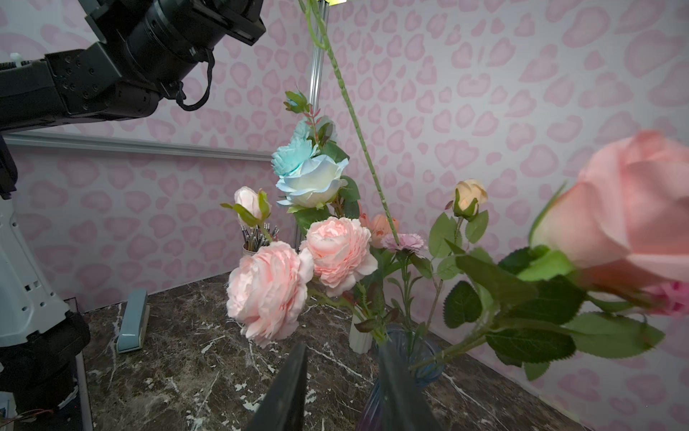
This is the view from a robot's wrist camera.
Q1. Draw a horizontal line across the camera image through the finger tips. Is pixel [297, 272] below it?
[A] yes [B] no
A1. B

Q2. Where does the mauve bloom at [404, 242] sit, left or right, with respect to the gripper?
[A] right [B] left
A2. A

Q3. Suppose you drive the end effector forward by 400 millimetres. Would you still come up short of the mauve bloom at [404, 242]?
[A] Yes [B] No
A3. B

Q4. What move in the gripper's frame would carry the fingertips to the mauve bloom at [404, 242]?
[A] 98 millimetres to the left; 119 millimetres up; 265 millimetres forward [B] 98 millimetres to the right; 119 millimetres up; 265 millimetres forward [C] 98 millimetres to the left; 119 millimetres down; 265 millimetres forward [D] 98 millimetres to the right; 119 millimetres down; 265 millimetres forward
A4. D

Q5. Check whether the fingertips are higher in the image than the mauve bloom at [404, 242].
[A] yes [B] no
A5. B

